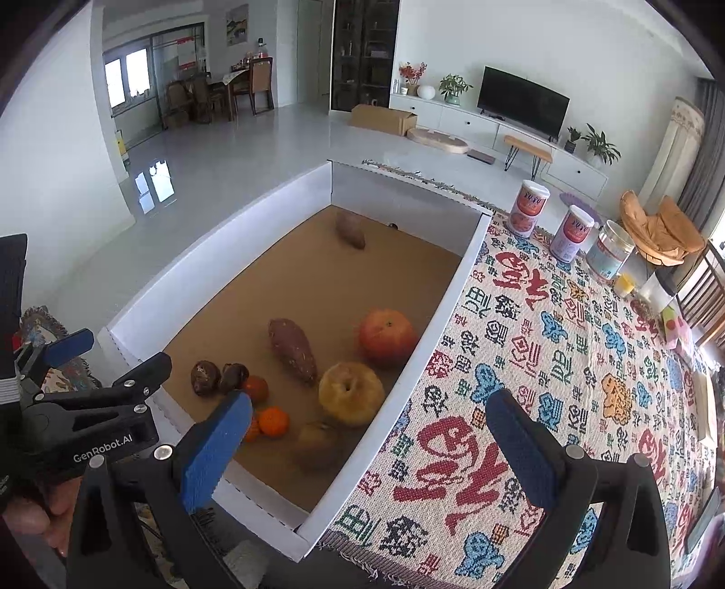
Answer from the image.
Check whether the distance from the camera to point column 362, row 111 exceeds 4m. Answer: No.
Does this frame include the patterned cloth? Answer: Yes.
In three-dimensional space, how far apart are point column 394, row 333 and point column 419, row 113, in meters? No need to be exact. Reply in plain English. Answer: Taking depth into account, point column 394, row 333 and point column 419, row 113 are 2.9m apart.
